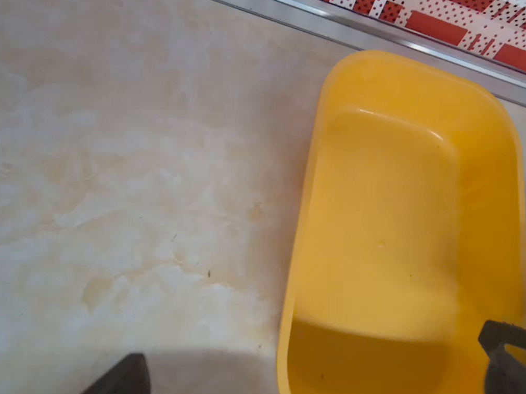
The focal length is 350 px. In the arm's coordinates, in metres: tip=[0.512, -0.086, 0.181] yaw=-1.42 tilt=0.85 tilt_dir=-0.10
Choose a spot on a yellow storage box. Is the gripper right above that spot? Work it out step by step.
Yellow storage box: pixel (399, 216)
Where the gripper would land: (250, 331)
Gap right in the image ≈ 0.120 m
Gap up in the image ≈ 0.083 m
Image right, in the arm's axes = (cos(yaw), sin(yaw)) = (cos(-1.42), sin(-1.42)) = (0.150, -0.989)
Image up, in the arm's axes = (-sin(yaw), cos(yaw)) = (0.989, 0.150)
Move = gap right × image right + gap up × image up = 0.120 × (0.150, -0.989) + 0.083 × (0.989, 0.150) = (0.100, -0.106) m
New position = tip + move = (0.512, -0.086) + (0.100, -0.106) = (0.612, -0.192) m
Distance to move = √(0.100² + (-0.106)²) = 0.146 m
Lined up (within 0.02 m)? 0.146 ≥ 0.02, so no
